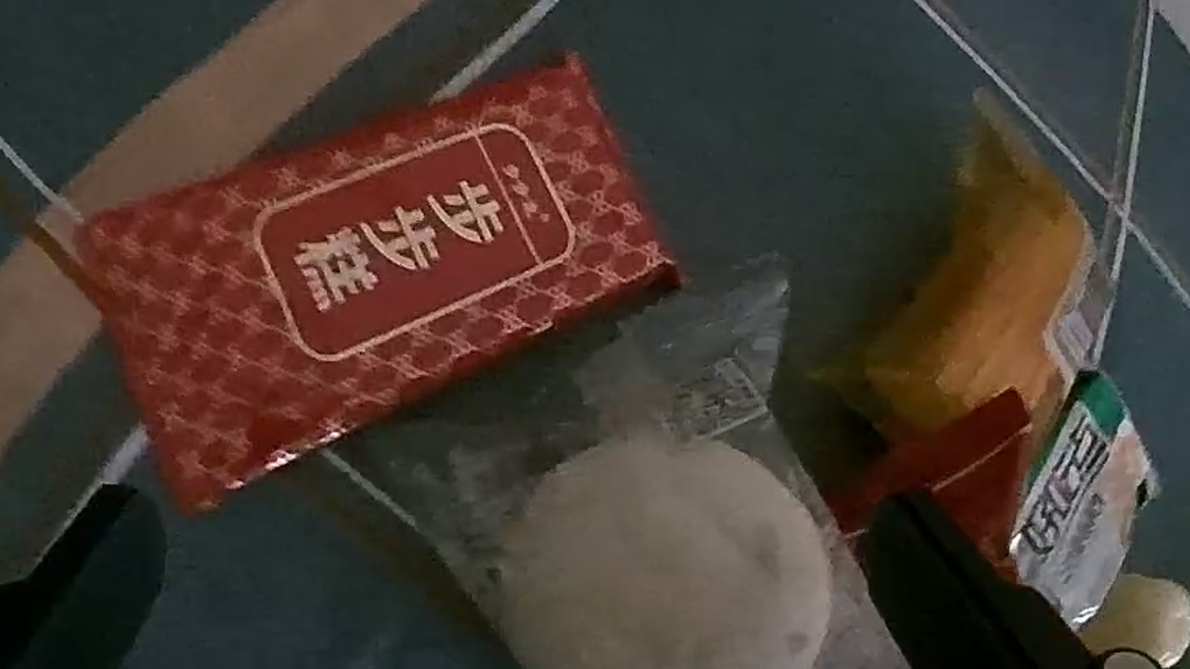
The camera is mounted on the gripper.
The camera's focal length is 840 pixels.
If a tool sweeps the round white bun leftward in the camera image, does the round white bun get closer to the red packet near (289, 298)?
yes
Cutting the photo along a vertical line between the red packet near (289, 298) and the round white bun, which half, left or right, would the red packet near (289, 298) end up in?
left
